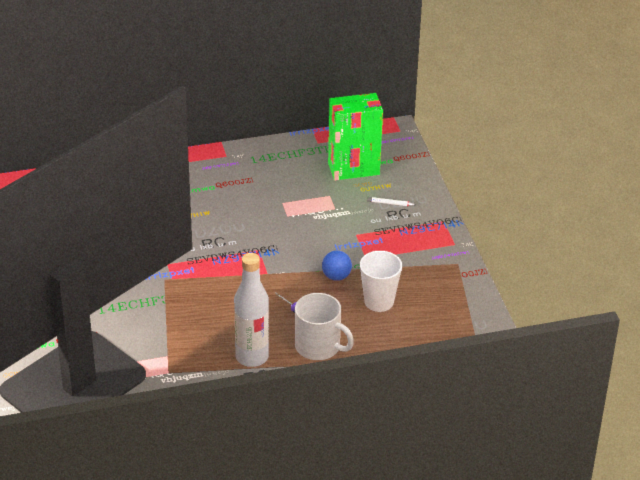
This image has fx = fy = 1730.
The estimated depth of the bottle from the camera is 3.00 m.
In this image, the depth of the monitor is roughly 2.90 m.
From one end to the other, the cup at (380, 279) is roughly 0.11 m.
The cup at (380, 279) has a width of 0.07 m.
